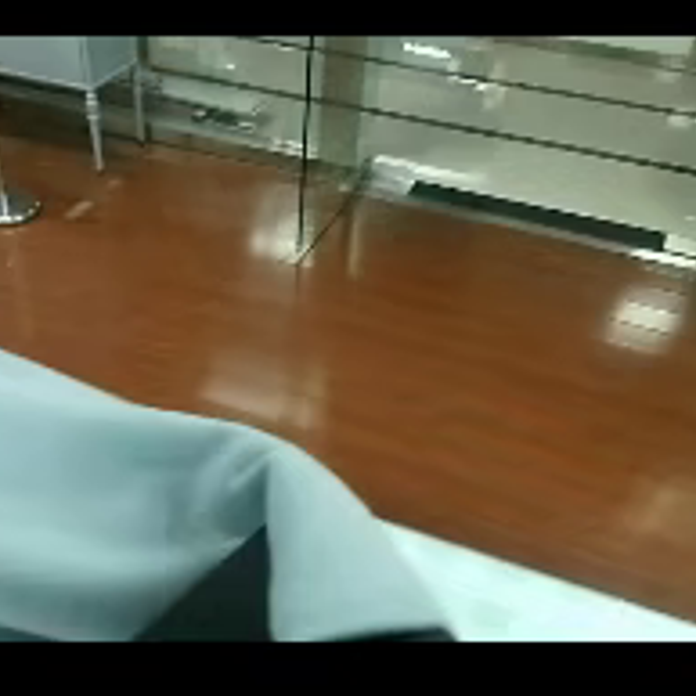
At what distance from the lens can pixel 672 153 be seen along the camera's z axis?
1.809 meters

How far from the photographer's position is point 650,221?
73.00 inches

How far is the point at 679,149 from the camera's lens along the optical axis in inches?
71.03

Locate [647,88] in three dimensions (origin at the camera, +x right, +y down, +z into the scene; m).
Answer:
(0.618, -0.538, 1.806)

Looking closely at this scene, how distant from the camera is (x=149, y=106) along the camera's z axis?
6.952 ft

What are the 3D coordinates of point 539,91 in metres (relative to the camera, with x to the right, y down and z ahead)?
(0.410, -0.552, 1.853)

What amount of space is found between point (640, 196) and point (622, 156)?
93 mm

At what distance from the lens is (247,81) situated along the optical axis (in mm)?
2037

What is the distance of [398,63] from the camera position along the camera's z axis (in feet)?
6.309

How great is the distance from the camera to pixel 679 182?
5.958 ft

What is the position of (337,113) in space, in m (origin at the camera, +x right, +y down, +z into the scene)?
(-0.027, -0.557, 1.995)

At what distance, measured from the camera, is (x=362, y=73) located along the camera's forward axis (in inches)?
76.83

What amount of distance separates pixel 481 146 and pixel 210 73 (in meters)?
0.688

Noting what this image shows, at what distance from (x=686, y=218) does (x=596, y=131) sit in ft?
0.867

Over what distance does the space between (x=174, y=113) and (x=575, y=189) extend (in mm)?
999

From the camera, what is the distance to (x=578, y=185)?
188.0cm
